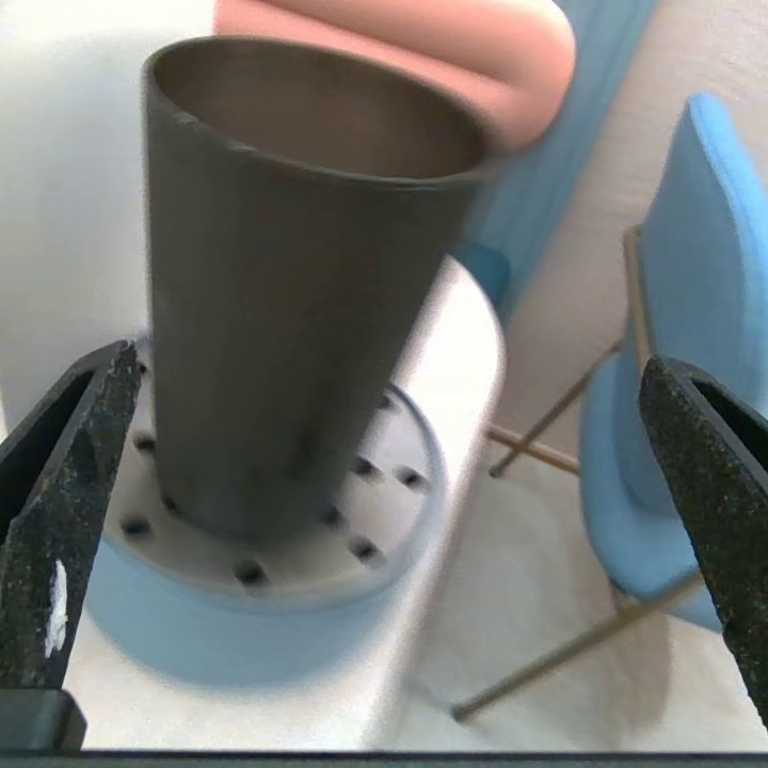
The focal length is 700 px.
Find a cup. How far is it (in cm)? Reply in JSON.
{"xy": [284, 298], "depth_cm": 15.0}
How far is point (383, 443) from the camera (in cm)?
25.7
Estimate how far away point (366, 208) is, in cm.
13.4
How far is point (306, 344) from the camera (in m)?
0.158
